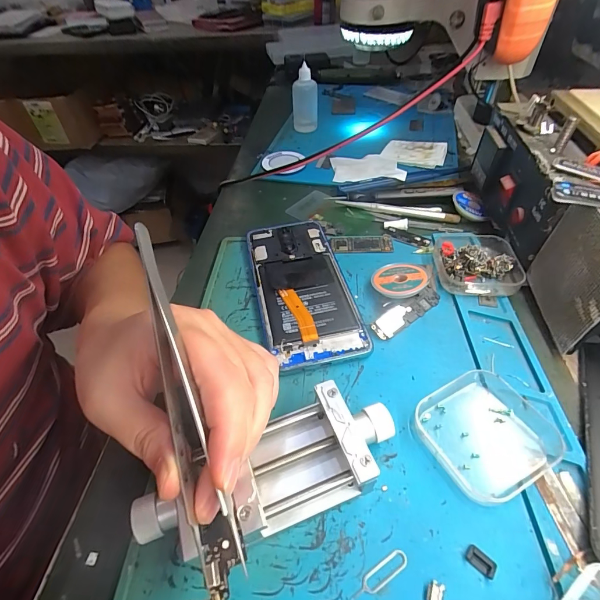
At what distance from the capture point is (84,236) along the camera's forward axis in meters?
0.312

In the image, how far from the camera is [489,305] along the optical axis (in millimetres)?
273

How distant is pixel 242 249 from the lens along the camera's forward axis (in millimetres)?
338

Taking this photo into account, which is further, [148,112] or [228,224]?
[148,112]

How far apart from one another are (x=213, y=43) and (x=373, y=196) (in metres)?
0.738

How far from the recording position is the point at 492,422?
8.26 inches

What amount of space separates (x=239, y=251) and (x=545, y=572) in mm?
302

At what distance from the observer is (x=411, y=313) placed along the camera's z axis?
0.270 meters

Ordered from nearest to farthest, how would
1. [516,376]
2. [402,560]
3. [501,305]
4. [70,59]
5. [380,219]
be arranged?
1. [402,560]
2. [516,376]
3. [501,305]
4. [380,219]
5. [70,59]

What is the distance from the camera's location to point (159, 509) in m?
0.171

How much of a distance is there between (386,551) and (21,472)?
0.957ft

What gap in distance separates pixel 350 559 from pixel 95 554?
131 millimetres

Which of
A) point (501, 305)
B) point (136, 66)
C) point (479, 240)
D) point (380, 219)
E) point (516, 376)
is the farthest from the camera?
point (136, 66)

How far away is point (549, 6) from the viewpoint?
0.240m

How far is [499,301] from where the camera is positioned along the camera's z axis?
0.273 meters

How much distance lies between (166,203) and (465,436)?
1.509 meters

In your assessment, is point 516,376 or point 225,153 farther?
point 225,153

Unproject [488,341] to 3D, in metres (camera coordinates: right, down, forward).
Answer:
(0.138, 0.030, 0.253)

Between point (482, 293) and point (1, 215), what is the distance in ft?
1.126

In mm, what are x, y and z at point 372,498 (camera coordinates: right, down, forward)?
(40, 109, 189)

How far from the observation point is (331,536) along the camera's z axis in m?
0.179

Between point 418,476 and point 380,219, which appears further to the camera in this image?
point 380,219

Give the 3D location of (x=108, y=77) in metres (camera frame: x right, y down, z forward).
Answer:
(-0.573, -0.666, 1.034)
